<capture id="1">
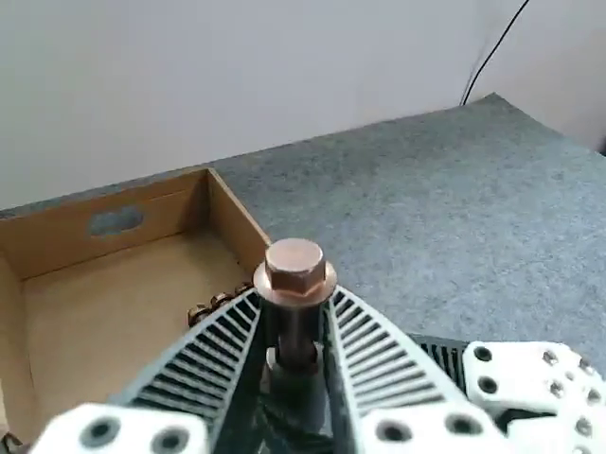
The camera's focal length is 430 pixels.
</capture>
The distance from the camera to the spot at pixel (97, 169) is 524 mm.
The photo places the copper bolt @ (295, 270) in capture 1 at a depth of 106 mm.
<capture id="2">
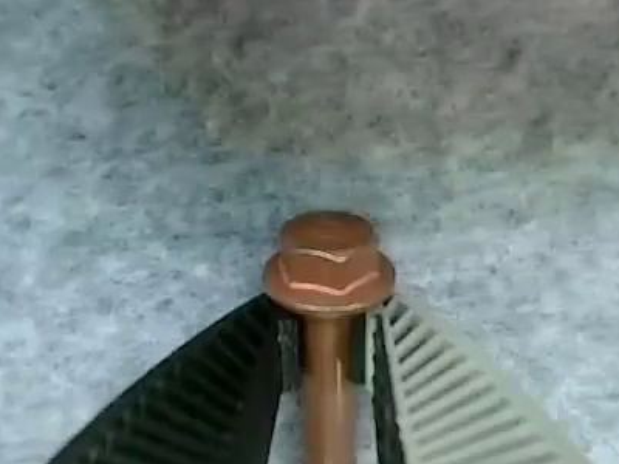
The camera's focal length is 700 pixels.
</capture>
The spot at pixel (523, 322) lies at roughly 114 mm from the camera.
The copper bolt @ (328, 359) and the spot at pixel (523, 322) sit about 32 mm from each other.
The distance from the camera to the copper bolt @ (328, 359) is 113 mm.
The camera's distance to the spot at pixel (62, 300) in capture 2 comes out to 117 mm.
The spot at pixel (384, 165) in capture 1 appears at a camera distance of 547 mm.
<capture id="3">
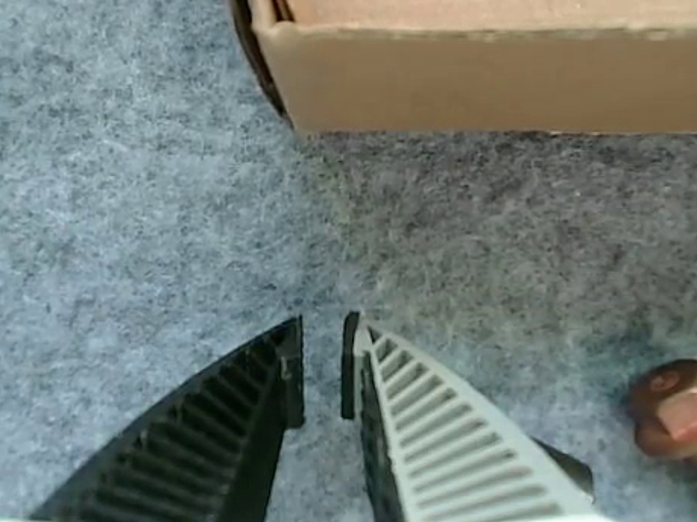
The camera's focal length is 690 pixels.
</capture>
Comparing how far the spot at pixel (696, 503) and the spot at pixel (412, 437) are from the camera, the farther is the spot at pixel (696, 503).
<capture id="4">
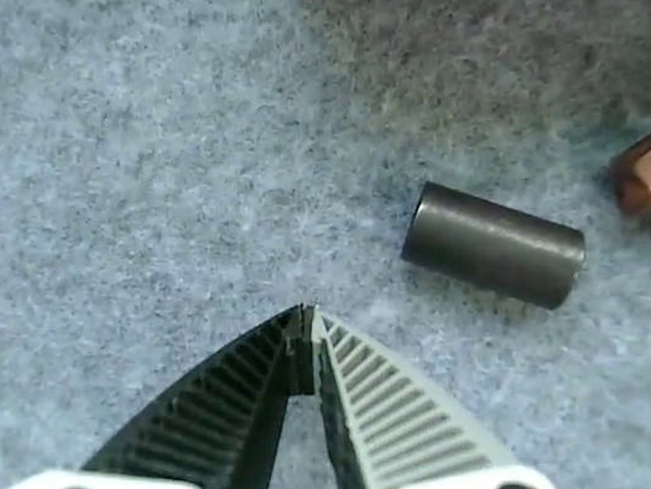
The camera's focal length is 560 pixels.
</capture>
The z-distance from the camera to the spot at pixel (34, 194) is 127 mm.
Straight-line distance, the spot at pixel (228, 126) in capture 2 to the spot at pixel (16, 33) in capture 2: 31 mm.
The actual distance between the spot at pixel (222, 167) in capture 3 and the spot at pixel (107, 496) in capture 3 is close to 62 mm.
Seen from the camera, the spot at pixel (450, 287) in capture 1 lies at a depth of 404 mm.
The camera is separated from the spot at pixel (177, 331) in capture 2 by 120 mm.
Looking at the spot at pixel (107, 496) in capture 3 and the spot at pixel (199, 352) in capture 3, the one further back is the spot at pixel (199, 352) in capture 3.
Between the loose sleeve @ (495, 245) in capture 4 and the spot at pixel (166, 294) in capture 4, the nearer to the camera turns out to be the loose sleeve @ (495, 245) in capture 4.
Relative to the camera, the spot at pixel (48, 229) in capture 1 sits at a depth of 386 mm.
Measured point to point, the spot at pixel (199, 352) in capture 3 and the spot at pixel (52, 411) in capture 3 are 28 mm apart.
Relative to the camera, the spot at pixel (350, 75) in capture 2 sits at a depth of 98 mm.
